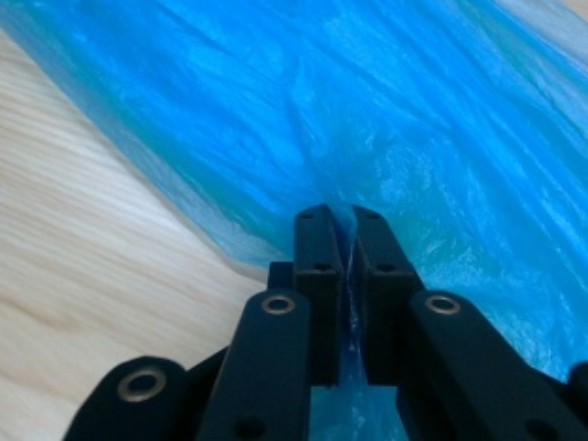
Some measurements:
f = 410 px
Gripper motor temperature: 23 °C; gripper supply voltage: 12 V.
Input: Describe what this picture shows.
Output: A black robotic gripper is pinching a crumpled sheet of thin blue plastic, possibly a bag, on a light wood-grain surface.
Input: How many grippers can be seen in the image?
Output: One gripper
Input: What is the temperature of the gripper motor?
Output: The gripper motor temperature is 23 °C.
Input: Let me check the distance from the blue bag near (423, 138) to pixel (16, 330). (in millimetres)
Output: 129
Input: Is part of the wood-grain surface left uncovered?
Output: Yes, part of the wood-grain surface is uncovered on the left side.
